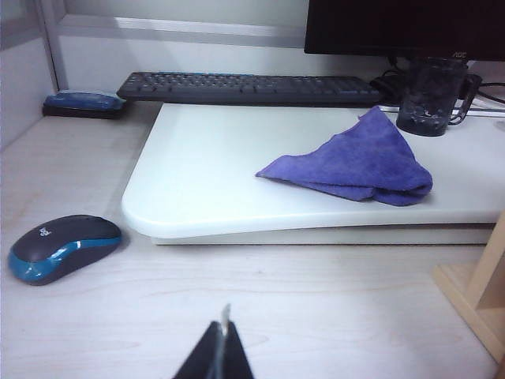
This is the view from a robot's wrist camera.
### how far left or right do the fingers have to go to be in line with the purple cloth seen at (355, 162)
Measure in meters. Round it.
My estimate is 0.11 m to the right.

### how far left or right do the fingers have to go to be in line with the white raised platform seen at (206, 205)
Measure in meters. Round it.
My estimate is 0.04 m to the left.

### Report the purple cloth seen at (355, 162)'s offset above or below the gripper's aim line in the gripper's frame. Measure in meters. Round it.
The up/down move of the end effector in its own frame that lines it up with the purple cloth seen at (355, 162) is 0.07 m down.

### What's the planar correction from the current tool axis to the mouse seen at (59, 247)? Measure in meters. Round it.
In the gripper's own frame, pointing the fingers straight at the mouse seen at (59, 247) calls for a shift of 0.16 m to the left and 0.11 m down.

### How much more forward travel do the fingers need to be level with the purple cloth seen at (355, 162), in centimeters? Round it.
The purple cloth seen at (355, 162) is 27 cm ahead.

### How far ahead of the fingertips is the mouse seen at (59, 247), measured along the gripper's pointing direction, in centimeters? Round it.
Estimated 18 cm.

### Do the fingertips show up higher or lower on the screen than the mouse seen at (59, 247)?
In the 2D image, the fingertips appear lower than the mouse seen at (59, 247).

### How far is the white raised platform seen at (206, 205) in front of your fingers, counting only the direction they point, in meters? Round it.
0.22 m along the approach axis.

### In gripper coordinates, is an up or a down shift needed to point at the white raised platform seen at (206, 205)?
In the tool frame, the vertical direction toward the white raised platform seen at (206, 205) is down.

